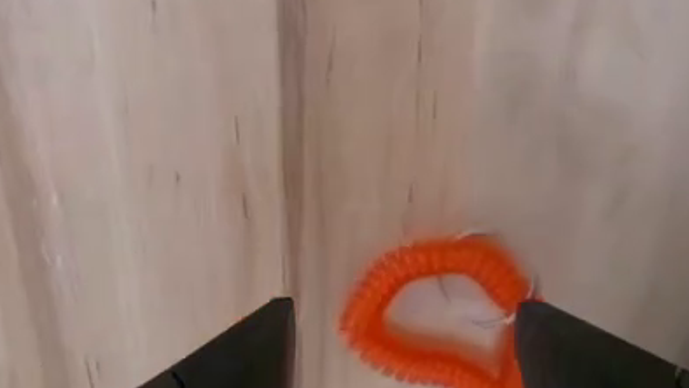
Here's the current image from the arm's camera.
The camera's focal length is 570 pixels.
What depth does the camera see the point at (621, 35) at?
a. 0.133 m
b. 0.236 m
a
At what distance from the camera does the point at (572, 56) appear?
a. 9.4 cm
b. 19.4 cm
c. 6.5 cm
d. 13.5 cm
d
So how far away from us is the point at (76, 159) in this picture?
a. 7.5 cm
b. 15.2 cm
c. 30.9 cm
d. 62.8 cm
b
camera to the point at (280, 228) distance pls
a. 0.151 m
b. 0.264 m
a
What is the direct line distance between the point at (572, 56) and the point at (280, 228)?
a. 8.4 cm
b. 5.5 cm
a
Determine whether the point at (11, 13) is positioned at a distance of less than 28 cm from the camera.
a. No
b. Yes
b
